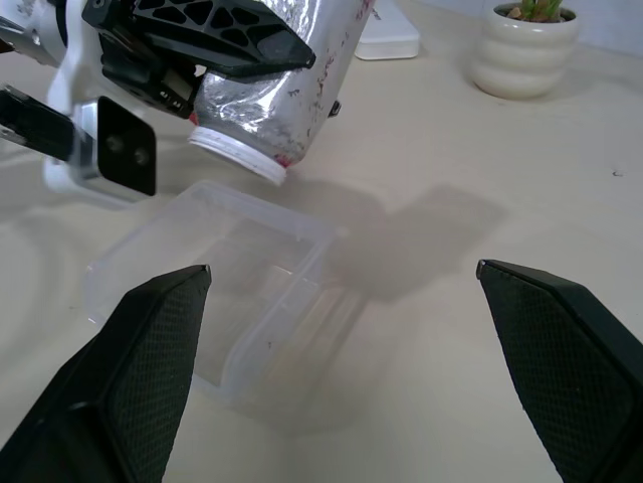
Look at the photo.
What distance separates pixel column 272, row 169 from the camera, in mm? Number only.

162

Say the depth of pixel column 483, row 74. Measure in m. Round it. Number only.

0.47

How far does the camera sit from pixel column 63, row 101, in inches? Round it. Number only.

7

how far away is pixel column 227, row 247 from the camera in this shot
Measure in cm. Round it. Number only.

29

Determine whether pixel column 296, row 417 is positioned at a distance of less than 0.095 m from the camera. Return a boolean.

false

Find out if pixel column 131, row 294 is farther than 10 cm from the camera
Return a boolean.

false

